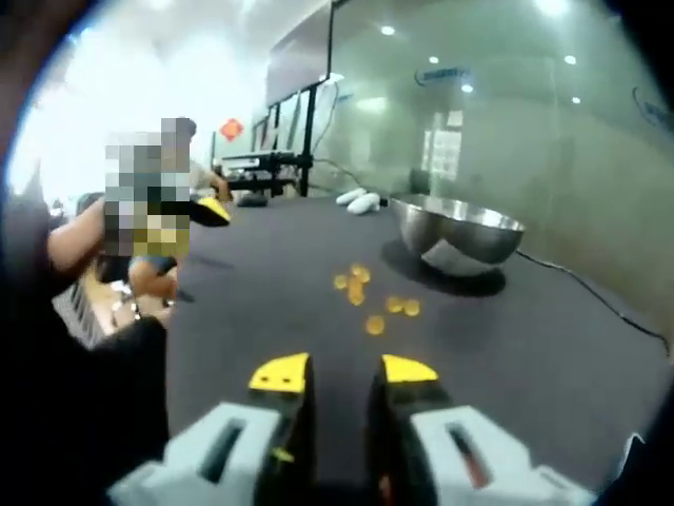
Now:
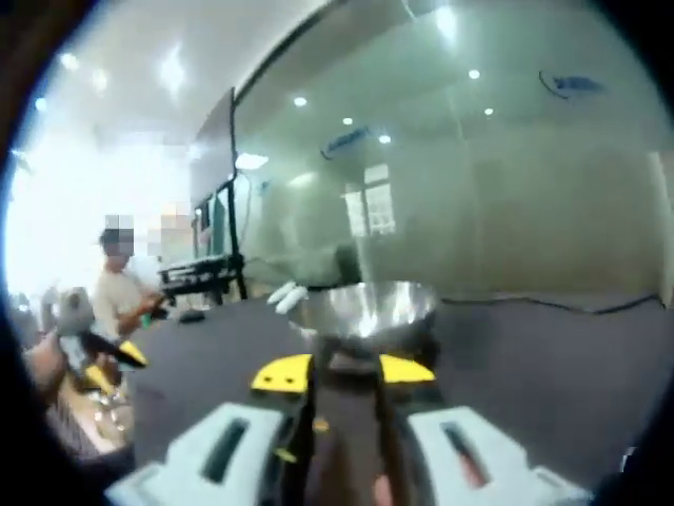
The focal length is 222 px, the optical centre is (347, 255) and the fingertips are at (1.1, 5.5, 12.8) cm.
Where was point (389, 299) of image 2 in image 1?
[474, 220]
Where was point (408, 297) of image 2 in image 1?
[492, 223]
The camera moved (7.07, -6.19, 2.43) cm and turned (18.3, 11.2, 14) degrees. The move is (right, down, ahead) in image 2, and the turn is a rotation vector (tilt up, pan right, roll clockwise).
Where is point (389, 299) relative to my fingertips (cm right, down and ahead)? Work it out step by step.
In image 1: (474, 220)
Lens distortion: too large to triangulate
Estimated depth ≈ 34.7 cm
Right of the camera ≈ 6.8 cm
Down from the camera ≈ 7.1 cm
Offset = (right, down, depth) − fingertips = (6.8, 7.1, 34.7) − (1.1, 5.5, 12.8) = (5.7, 1.6, 21.9) cm
Is that point where the fingertips would close? no
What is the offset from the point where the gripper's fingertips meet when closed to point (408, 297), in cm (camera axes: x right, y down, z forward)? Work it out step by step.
In image 1: (492, 223)
Lens distortion: too large to triangulate
Estimated depth ≈ 32.8 cm
Right of the camera ≈ 9.4 cm
Down from the camera ≈ 6.5 cm
Offset = (right, down, depth) − fingertips = (9.4, 6.5, 32.8) − (1.1, 5.5, 12.8) = (8.3, 1.0, 20.0) cm
Is that point where the fingertips would close? no
